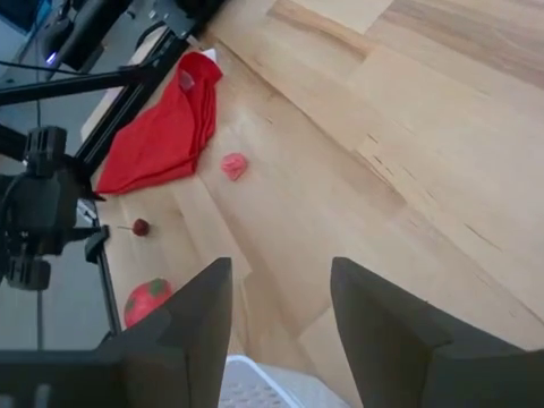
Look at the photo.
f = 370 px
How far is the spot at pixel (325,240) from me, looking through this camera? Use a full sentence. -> In this image, the depth of the spot at pixel (325,240) is roughly 31 cm.
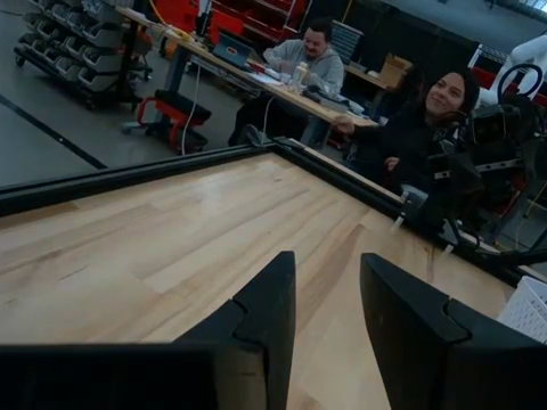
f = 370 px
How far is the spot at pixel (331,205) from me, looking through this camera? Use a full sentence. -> In this image, the depth of the spot at pixel (331,205) is roughly 68 cm.
